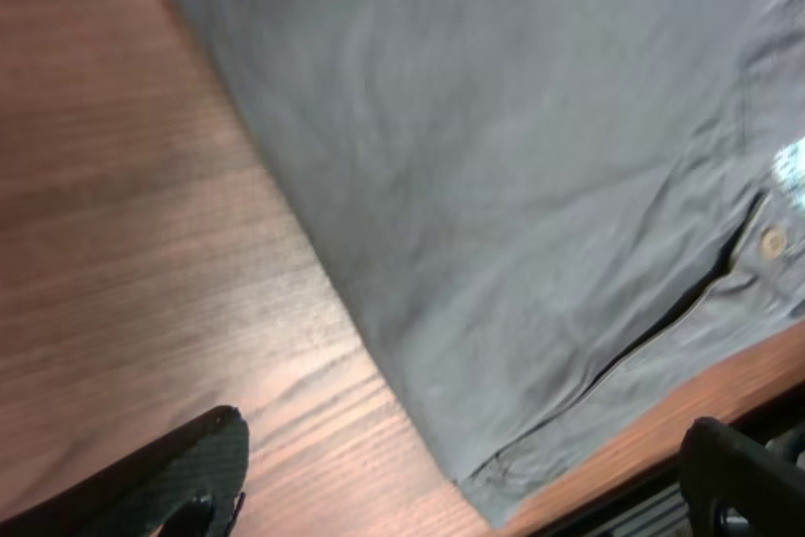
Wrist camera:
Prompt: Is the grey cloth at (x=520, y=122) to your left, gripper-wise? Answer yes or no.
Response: No

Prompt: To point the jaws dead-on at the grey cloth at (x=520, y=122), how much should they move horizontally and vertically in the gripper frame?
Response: Go 0.022 metres right and 0.028 metres up.

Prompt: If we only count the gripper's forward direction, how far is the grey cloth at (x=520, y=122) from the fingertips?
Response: 0.140 metres more.

